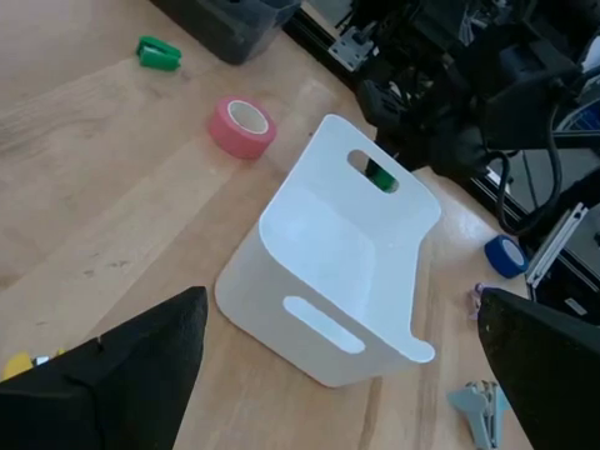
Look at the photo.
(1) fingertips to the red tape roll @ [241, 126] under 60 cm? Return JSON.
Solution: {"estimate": true}
